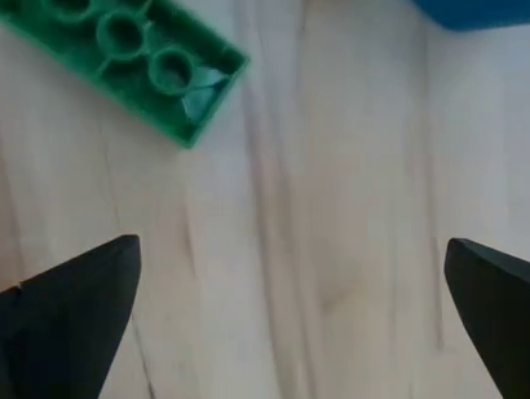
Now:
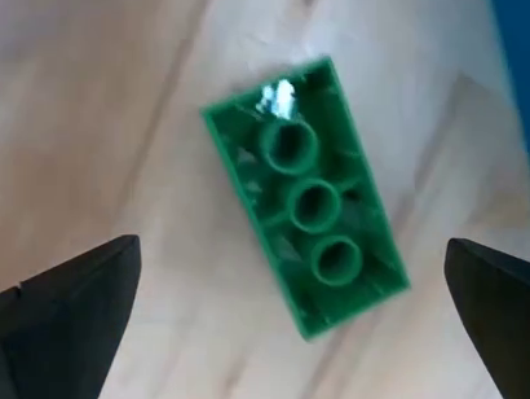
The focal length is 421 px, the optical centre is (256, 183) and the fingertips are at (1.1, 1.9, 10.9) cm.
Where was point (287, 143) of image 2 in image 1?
out of view
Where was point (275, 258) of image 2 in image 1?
[120, 91]
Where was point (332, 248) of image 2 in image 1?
[165, 60]
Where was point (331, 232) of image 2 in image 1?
[154, 49]
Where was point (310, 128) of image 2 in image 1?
out of view
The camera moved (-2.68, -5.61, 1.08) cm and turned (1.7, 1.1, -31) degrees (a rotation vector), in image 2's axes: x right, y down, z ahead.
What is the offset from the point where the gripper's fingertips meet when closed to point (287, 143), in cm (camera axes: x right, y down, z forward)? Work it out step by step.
In image 1: out of view, so can't triangulate
Depth by eye: about 10.1 cm
Right of the camera = (x - centre x) * depth / focal length = (287 - 256) * 10.1 / 421 = 0.7 cm
Down from the camera = (y - centre y) * depth / focal length = (143 - 183) * 10.1 / 421 = -1.0 cm
From the fingertips = (right, down, depth) - fingertips = (0.7, -1.0, 10.1) - (1.1, 1.9, 10.9) = (-0.4, -2.9, -0.8) cm
Between the fingers? no
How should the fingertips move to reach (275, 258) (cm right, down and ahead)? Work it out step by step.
In image 1: (120, 91)
Lens distortion: small
Without the rotation = (120, 91) rotated by (-1.7, -1.1, 31) degrees = (176, 44)
Disparity in y = 44 - 258 = -214 px
Pixels from centre = 44 - 183 = -139 px
Depth = (focal length * move down - pixels from centre * move ahead) / disparity = (421 * (-5.61) - (-139) * 1.08) / (-214) = (-2361.81 - (-150.12)) / (-214) = -2211.69 / (-214) = 10.3 cm
Right of the camera = (x - centre x) * depth / focal length = (275 - 256) * 10.3 / 421 = 0.5 cm
Down from the camera = (y - centre y) * depth / focal length = (258 - 183) * 10.3 / 421 = 1.8 cm
From the fingertips = (right, down, depth) - fingertips = (0.5, 1.8, 10.3) - (1.1, 1.9, 10.9) = (-0.6, -0.1, -0.6) cm
Between the fingers? yes
